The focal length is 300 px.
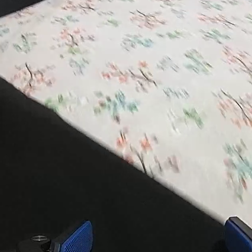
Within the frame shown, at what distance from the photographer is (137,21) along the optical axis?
41.1 centimetres

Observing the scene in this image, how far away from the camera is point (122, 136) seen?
253 mm

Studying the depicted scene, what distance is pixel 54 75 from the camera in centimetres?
31.7

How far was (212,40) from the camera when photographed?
0.37 meters

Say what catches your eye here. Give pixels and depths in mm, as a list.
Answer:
- floral bed sheet (240, 54): 351 mm

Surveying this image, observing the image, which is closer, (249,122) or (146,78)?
(249,122)

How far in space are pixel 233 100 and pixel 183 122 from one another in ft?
0.21

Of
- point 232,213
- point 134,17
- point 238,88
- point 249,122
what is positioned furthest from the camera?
point 134,17

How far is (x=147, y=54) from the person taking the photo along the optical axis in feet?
1.13

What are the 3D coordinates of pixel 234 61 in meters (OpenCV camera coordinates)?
(0.130, -0.081, 0.341)

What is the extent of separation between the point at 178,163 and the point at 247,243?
0.14 metres

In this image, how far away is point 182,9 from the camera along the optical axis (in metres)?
0.44

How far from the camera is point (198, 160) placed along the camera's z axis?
23.3cm

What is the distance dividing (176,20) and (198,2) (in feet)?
0.32

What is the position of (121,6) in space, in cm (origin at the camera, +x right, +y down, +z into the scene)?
(-1.0, -18.9, 44.8)

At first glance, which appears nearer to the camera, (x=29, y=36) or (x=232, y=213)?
(x=232, y=213)

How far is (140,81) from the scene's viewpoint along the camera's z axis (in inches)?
12.07

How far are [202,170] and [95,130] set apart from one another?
3.80 inches
